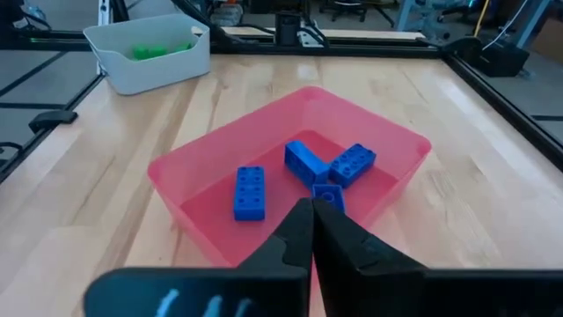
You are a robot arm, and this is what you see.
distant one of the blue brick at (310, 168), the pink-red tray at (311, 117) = The pink-red tray.
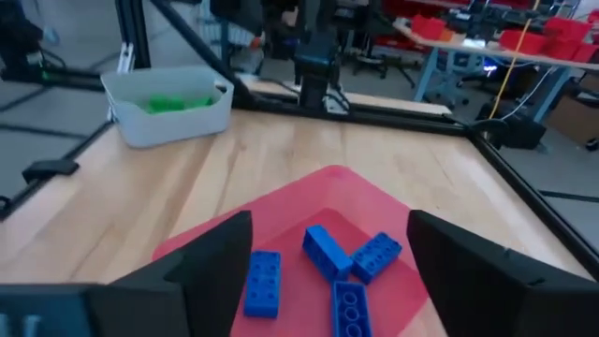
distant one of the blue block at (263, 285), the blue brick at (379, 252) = The blue brick.
